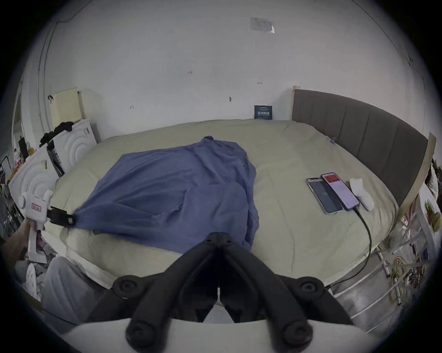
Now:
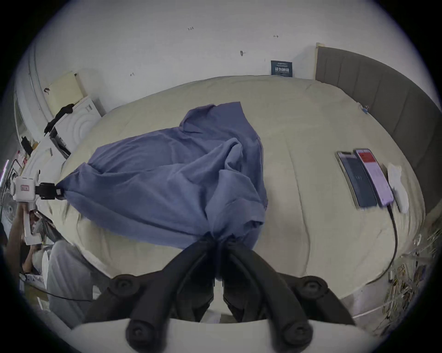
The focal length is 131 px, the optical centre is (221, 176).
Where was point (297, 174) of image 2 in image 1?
[278, 197]
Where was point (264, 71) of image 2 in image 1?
[249, 115]
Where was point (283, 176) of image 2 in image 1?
[268, 199]
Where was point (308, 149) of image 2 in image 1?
[285, 179]
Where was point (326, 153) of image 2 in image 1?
[298, 181]
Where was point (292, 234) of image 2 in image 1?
[279, 233]
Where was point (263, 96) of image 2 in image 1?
[249, 141]
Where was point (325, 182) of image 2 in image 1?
[298, 200]
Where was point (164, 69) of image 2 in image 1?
[162, 108]
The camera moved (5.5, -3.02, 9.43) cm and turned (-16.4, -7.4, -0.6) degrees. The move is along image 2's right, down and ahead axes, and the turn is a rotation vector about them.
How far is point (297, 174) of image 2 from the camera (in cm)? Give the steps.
Same point in image 1: (278, 197)
Lens distortion: too large to triangulate
Estimated depth ≈ 20.8 cm
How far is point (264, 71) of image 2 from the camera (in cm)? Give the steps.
Same point in image 1: (249, 115)
Lens distortion: too large to triangulate
Estimated depth ≈ 76.0 cm
